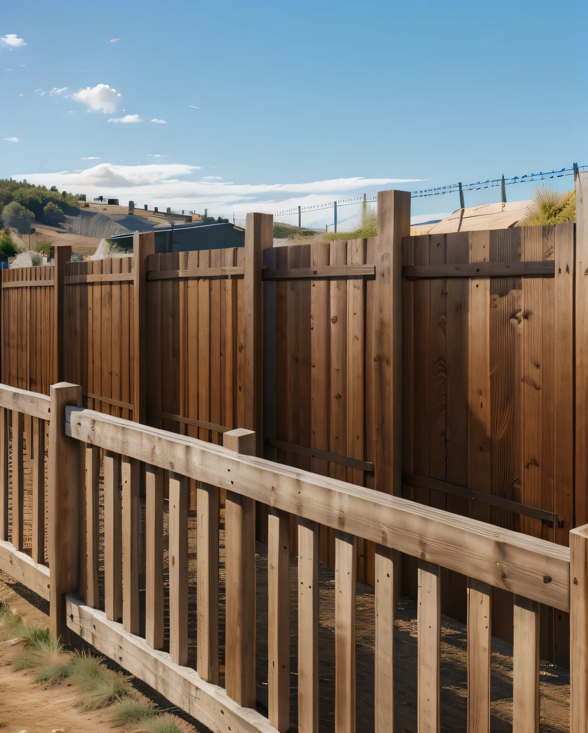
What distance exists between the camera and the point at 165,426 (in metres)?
6.27

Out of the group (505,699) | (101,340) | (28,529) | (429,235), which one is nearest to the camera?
(505,699)

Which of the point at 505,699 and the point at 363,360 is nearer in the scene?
the point at 505,699

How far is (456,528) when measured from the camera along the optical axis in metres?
1.70

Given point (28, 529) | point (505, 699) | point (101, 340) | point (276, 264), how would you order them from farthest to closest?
point (101, 340), point (28, 529), point (276, 264), point (505, 699)

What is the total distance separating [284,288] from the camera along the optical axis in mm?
4875

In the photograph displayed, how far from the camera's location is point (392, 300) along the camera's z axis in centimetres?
399

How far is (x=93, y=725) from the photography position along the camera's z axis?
276 centimetres

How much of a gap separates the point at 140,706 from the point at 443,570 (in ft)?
5.80

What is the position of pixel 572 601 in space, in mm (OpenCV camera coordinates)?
(594, 502, 1443)

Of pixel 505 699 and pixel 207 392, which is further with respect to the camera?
pixel 207 392

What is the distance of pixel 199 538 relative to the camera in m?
2.60

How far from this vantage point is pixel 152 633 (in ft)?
9.20

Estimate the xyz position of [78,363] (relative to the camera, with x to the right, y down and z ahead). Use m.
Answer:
(-2.49, -0.03, 7.77)

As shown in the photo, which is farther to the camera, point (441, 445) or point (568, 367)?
point (441, 445)

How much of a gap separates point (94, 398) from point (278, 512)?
18.3 ft

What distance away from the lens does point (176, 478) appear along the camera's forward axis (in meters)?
2.69

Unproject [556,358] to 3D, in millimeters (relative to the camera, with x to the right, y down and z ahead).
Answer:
(1280, -38, 3289)

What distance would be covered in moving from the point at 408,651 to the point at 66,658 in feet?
5.82

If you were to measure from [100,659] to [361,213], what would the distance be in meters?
17.0

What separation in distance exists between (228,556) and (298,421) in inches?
96.6

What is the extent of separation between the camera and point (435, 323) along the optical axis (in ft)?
12.8

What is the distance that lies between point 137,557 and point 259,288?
2469mm
